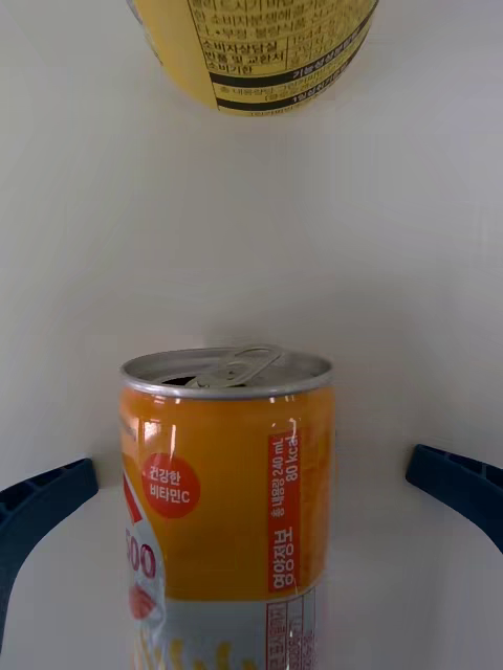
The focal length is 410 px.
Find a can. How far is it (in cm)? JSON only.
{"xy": [227, 485], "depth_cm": 8.0}
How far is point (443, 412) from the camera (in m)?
0.127
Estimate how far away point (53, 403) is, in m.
0.134
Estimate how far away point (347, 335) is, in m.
0.126
